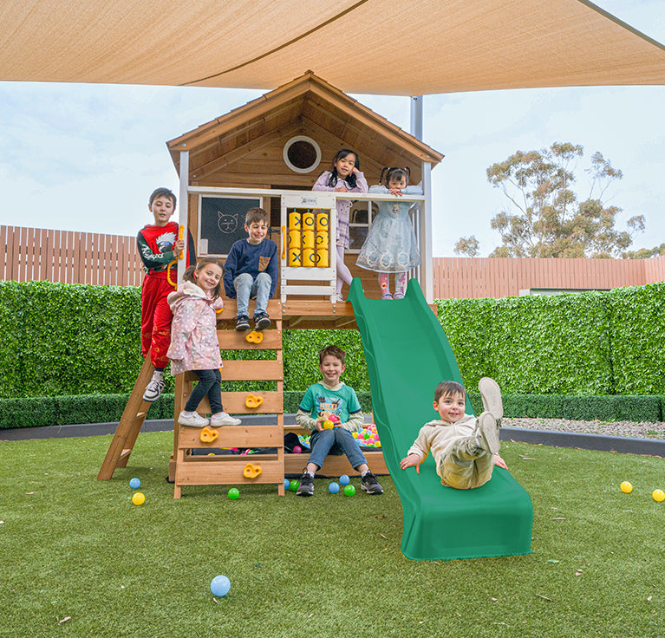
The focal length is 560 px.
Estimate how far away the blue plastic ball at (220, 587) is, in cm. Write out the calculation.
Endpoints: (220, 575), (220, 596)
Real size ≈ 9.9 cm
Size in pixels = 596 − 575 = 21 px
Distance from the camera = focal length × real size ÷ size in pixels = 560 × 9.9 ÷ 21 = 264.0 cm
